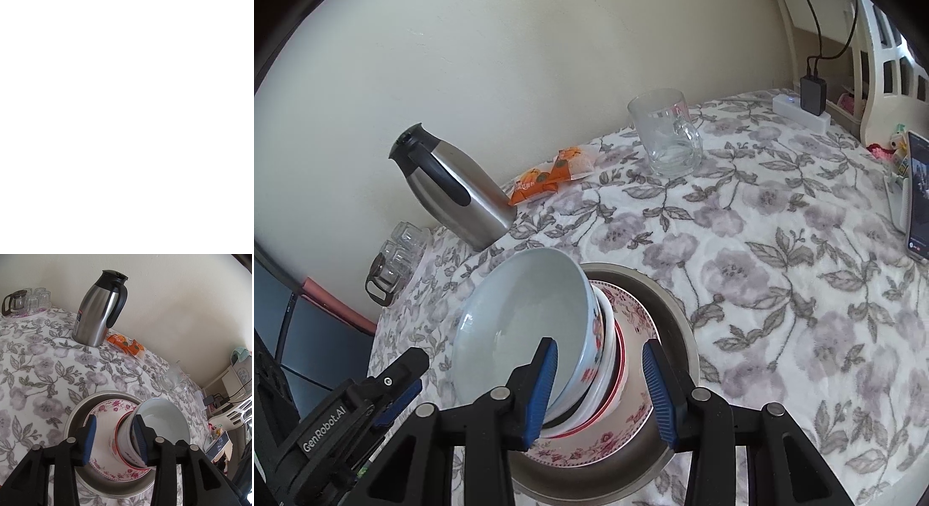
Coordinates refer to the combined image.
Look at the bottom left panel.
Relative to the camera, is the pink-flowered plate at (106, 409) nearer than point (109, 345)? Yes
Relative to the camera, is point (173, 408) nearer than the steel thermos jug at (99, 310)? Yes
Relative to the camera, is the round metal pan at (79, 415) nearer than point (42, 350)? Yes
Relative to the camera, is point (160, 417) nearer than point (105, 363)? Yes
Relative to the camera, is point (79, 389) nearer than point (129, 476)? No
Please give distance of point (105, 363) from the round metal pan at (79, 415). In centimeters, please. Number only. 21.4
how far away is point (109, 345) from point (42, 350)
In centimeters, please. Number only. 25.2
how far is the steel thermos jug at (99, 310) from point (173, 408) in real life
In centimeters, please. Number only. 32.2
